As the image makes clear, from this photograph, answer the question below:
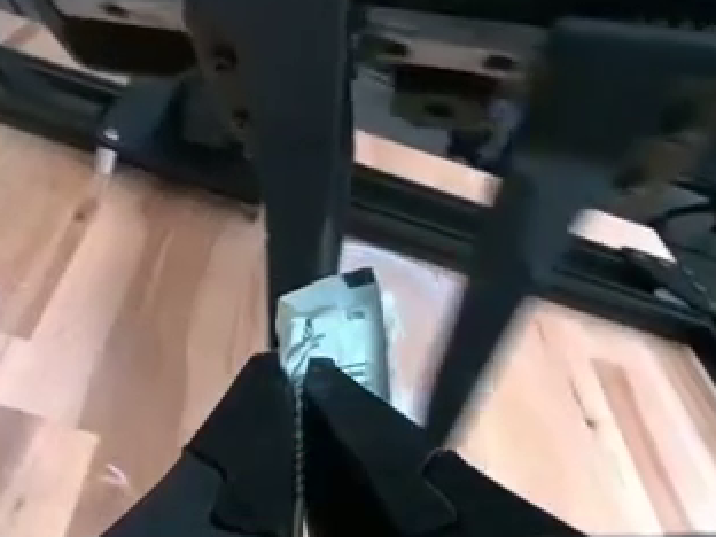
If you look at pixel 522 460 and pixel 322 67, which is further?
pixel 522 460

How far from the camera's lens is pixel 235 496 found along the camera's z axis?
6.4cm

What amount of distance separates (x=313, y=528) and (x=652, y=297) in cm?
50.3

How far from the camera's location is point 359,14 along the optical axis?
14.3cm

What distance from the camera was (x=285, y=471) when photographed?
0.070 meters

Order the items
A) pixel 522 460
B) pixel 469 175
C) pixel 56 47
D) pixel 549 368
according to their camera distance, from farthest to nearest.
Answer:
pixel 469 175 → pixel 56 47 → pixel 549 368 → pixel 522 460

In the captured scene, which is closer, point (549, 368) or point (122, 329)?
point (122, 329)

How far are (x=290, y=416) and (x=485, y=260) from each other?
0.055 m

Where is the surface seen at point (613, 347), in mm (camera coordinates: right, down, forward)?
(158, 50, 506)

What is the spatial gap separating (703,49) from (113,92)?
0.434 metres

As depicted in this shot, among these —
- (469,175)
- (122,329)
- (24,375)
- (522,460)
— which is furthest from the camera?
(469,175)

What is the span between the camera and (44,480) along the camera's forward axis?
0.847ft

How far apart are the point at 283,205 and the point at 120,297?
9.76 inches

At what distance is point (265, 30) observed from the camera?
0.420 feet

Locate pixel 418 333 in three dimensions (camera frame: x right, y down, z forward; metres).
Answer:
(0.031, 0.035, 0.415)

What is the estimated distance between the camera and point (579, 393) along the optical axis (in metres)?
0.448

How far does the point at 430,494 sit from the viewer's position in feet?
0.219

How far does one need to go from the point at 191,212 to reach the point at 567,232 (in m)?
0.342

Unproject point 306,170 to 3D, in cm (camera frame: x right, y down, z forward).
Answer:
(-1.0, -1.7, 13.1)

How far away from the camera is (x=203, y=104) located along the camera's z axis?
1.493ft

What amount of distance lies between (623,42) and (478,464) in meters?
0.275

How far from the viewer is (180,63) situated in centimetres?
17.4

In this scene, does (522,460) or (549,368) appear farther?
(549,368)
